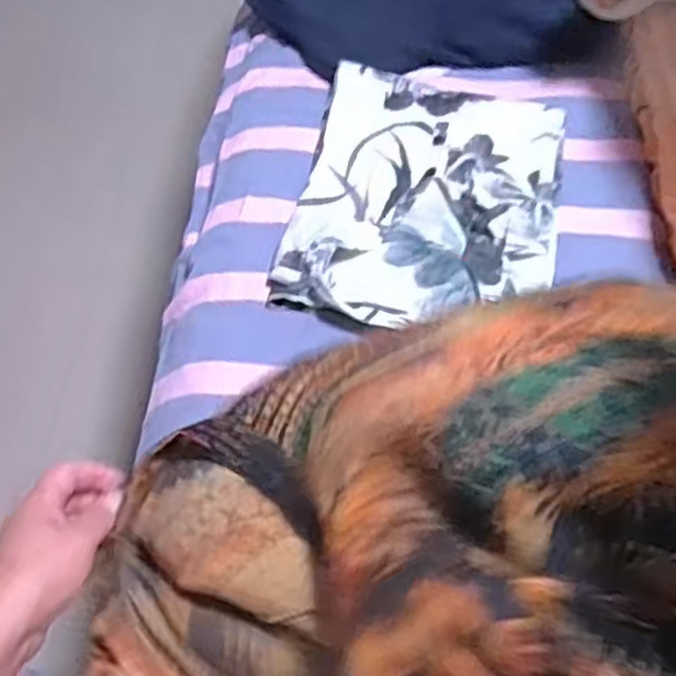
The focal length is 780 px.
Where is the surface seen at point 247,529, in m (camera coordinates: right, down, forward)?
(-0.052, 0.110, 0.449)

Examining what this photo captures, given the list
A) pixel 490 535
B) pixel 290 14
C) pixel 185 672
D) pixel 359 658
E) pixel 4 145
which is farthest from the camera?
pixel 4 145

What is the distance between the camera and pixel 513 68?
88.0 centimetres

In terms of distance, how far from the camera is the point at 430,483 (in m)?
0.42

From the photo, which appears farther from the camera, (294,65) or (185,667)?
(294,65)

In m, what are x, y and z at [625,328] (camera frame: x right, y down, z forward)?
(0.165, -0.005, 0.452)

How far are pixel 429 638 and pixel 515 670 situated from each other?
0.144ft

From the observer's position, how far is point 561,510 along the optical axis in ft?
1.31

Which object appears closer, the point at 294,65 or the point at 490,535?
the point at 490,535

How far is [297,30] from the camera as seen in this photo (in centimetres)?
86.6

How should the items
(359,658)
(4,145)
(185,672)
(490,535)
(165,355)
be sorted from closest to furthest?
1. (359,658)
2. (490,535)
3. (185,672)
4. (165,355)
5. (4,145)

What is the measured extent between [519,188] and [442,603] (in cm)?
49.0

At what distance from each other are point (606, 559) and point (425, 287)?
13.41 inches

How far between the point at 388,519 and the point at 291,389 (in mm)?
98

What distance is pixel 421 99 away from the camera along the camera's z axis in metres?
0.80

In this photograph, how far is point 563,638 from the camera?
1.281 ft

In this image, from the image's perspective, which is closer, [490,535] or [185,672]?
[490,535]

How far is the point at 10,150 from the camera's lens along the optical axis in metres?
1.95

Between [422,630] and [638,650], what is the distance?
0.380 ft

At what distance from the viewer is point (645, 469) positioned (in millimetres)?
392

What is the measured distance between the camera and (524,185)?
2.472 ft

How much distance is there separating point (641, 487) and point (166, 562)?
26.9 cm

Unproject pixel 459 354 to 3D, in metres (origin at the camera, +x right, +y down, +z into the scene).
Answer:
(0.068, 0.009, 0.437)
